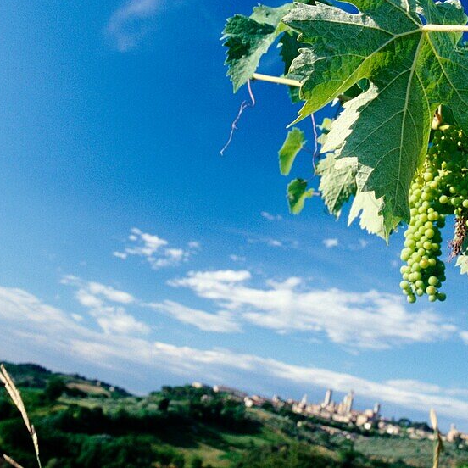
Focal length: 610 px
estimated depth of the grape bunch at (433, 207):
43.9 cm.
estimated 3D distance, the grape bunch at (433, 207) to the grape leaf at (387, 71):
12.8 cm.
